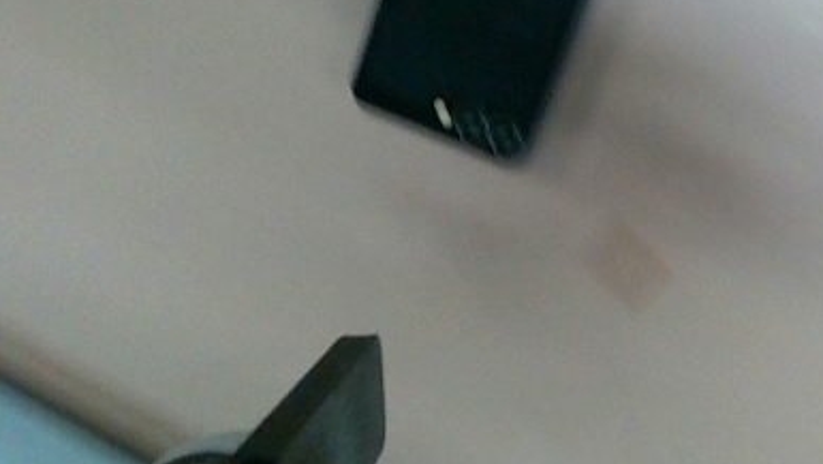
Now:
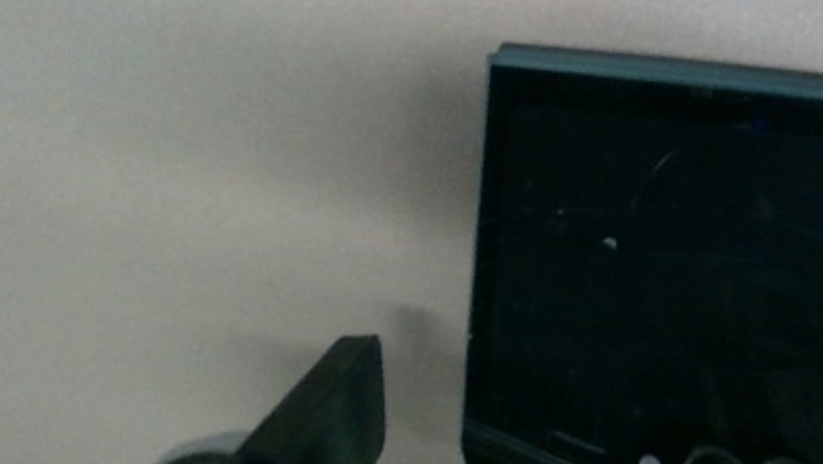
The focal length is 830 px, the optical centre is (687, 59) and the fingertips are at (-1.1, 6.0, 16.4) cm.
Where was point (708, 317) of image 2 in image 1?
[489, 44]
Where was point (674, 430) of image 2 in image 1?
[458, 93]
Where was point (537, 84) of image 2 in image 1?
out of view
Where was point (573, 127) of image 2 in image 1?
out of view
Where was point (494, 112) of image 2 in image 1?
out of view
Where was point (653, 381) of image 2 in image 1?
[454, 68]
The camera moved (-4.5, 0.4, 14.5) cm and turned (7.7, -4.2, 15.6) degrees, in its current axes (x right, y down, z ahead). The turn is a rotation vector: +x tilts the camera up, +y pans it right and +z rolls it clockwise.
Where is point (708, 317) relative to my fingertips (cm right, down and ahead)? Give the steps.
In image 1: (489, 44)
Lens distortion: small
With the camera's turn undone = (489, 44) rotated by (-7.7, 4.2, -15.6) degrees = (568, 200)
Parallax in x = 568 - 708 = -140 px
Pixels from centre = 568 - 687 = -119 px
Depth = (focal length · move right - pixels from centre · move ahead) / parallax = (830 · (-4.5) - (-119) · 14.5) / (-140) = (-3735 - (-1725.5)) / (-140) = -2009.5 / (-140) = 14.4 cm
Right of the camera = (x - centre x) · depth / focal length = (708 - 687) · 14.4 / 830 = 0.4 cm
Down from the camera = (y - centre y) · depth / focal length = (317 - 59) · 14.4 / 830 = 4.5 cm
From the fingertips = (right, down, depth) - fingertips = (0.4, 4.5, 14.4) - (-1.1, 6.0, 16.4) = (1.5, -1.5, -2.0) cm
If I closed now, would that point be between the fingertips? maybe
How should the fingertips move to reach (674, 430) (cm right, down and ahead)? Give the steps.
In image 1: (458, 93)
Lens distortion: small
With the camera's turn undone = (458, 93) rotated by (-7.7, 4.2, -15.6) degrees = (551, 256)
Parallax in y = 256 - 430 = -174 px
Pixels from centre = 256 - 59 = 197 px
Depth = (focal length · move down - pixels from centre · move ahead) / parallax = (830 · 0.4 - 197 · 14.5) / (-174) = (332 - 2856.5) / (-174) = -2524.5 / (-174) = 14.5 cm
Right of the camera = (x - centre x) · depth / focal length = (674 - 687) · 14.5 / 830 = -0.2 cm
Down from the camera = (y - centre y) · depth / focal length = (430 - 59) · 14.5 / 830 = 6.5 cm
From the fingertips = (right, down, depth) - fingertips = (-0.2, 6.5, 14.5) - (-1.1, 6.0, 16.4) = (0.9, 0.5, -1.9) cm
If I closed now, would that point be between the fingertips? yes
